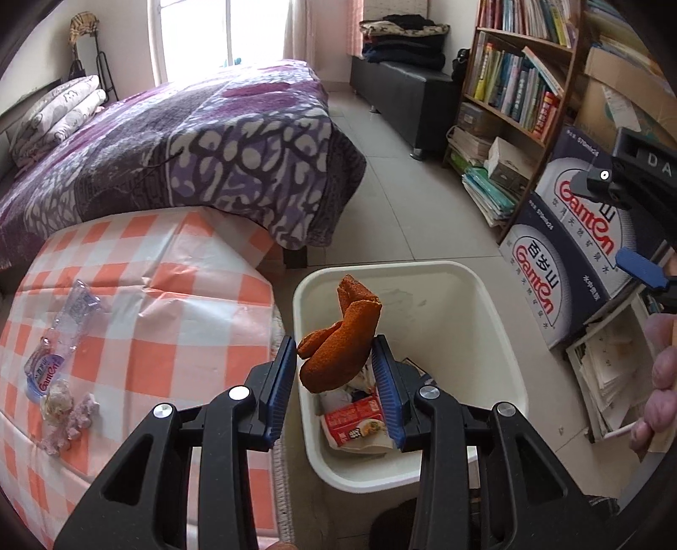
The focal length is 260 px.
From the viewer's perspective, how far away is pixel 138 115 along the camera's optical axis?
46.2 centimetres

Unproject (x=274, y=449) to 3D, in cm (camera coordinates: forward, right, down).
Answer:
(17.4, -4.7, 13.6)

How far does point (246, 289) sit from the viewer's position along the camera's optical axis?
0.957ft

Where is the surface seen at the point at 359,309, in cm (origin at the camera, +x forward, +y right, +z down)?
(10.9, 1.1, 1.2)

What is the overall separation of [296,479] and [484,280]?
660mm

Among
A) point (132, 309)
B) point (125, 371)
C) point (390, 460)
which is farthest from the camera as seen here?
point (390, 460)

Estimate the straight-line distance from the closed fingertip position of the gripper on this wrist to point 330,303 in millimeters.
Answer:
178

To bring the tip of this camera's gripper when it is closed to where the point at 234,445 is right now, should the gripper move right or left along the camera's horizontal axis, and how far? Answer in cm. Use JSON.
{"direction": "left", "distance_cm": 2.5}

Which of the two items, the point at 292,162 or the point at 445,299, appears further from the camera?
the point at 292,162

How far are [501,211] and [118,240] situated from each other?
91.4 cm

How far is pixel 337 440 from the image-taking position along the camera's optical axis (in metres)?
0.321

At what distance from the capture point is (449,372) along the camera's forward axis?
34.7cm

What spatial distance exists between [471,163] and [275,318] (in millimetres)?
890

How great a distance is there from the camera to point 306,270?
2.033 ft

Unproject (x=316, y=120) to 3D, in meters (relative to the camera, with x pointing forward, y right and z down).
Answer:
(0.378, -0.029, -0.268)

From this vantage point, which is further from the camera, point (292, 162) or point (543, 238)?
point (543, 238)

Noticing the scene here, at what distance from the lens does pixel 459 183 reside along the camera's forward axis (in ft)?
3.070

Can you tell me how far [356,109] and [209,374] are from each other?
1783mm

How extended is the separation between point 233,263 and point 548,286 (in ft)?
2.329

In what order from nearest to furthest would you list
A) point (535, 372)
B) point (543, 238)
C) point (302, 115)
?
point (302, 115)
point (535, 372)
point (543, 238)

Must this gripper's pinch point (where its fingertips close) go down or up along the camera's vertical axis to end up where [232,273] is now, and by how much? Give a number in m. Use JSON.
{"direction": "up", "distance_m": 0.043}

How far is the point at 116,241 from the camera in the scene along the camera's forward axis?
29.8cm

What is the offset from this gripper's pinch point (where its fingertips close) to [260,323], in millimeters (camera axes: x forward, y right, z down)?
(119, -72, 8)

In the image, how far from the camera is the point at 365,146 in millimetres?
1084

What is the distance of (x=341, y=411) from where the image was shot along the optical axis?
33.6cm

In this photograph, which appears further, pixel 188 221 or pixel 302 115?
pixel 302 115

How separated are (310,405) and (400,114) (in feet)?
4.096
